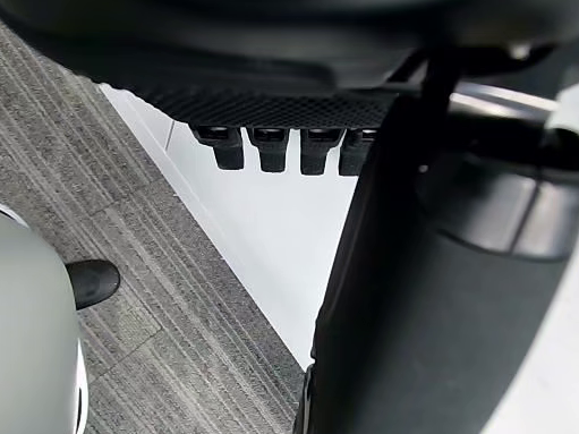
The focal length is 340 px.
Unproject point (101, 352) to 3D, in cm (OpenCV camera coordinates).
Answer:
(-29.3, 21.2, 53.5)

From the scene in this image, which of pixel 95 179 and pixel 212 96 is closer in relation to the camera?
pixel 212 96

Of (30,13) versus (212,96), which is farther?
(212,96)

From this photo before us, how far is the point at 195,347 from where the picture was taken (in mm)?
590

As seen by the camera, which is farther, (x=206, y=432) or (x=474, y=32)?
(x=206, y=432)

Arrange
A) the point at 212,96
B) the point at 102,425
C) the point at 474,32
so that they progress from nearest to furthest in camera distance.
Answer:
1. the point at 474,32
2. the point at 212,96
3. the point at 102,425

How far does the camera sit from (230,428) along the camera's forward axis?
23.31 inches

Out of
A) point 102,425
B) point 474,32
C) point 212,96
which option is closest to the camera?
point 474,32

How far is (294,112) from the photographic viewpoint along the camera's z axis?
7.5 centimetres

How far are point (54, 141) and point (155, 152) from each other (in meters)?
0.153

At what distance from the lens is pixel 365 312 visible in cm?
5.4

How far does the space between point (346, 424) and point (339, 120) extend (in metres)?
0.061

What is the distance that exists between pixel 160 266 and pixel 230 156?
504mm

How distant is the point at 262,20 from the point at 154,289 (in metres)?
0.596

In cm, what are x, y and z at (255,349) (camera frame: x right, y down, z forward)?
(-6.2, 24.6, 63.0)

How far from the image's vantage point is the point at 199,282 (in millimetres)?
607

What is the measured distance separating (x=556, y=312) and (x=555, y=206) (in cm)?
16.9

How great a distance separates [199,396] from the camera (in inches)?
22.90

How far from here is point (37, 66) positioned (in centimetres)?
54.9

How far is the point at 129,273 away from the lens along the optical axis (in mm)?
566

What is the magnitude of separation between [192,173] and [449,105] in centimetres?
46.9

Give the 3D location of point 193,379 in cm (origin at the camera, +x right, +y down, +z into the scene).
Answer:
(-16.4, 27.7, 58.2)

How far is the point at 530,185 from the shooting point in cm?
4.1
